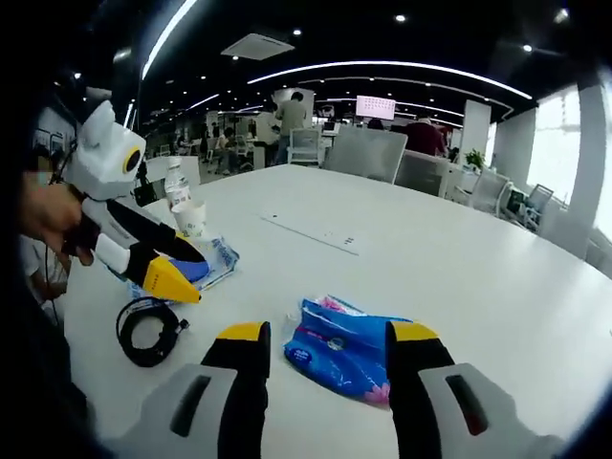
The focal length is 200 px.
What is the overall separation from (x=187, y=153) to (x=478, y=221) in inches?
229.70

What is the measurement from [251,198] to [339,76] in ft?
16.56

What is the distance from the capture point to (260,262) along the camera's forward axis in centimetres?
34.1

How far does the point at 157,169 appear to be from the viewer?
5.153 feet

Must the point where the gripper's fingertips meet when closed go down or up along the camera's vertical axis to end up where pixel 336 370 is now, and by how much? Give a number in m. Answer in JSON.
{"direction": "down", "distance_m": 0.077}

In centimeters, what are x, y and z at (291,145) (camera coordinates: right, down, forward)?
(-43.2, -128.8, 275.9)

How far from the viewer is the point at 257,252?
364 millimetres

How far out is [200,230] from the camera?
0.35 m

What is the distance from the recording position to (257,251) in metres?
0.37

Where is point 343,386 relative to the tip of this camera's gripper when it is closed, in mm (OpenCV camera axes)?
(11, 91, 24)

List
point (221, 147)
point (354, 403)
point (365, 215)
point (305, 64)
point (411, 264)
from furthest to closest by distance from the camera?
point (221, 147)
point (305, 64)
point (365, 215)
point (411, 264)
point (354, 403)

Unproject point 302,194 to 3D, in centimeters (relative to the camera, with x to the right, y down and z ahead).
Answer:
(-6.0, -13.0, 66.6)

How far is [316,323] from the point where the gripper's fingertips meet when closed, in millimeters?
76

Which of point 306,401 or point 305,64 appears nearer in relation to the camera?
point 306,401

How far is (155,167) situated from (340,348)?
2415mm

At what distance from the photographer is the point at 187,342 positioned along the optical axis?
18.3cm

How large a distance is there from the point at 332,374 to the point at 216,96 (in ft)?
21.66

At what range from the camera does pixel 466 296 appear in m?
0.27

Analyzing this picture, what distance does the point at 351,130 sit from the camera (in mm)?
1061

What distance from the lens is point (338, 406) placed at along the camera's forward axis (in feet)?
0.47

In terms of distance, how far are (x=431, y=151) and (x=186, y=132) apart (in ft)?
19.87

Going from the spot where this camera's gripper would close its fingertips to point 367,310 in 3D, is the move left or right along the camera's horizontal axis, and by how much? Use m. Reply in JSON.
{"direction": "right", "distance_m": 0.053}

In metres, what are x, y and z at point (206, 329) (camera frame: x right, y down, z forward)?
(-0.146, 0.123, 0.208)

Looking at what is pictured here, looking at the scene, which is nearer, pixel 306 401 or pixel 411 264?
pixel 306 401

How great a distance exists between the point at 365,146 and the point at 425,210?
1.820 ft

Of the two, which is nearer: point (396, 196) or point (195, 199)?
point (195, 199)

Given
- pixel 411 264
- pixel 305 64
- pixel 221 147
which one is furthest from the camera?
pixel 221 147
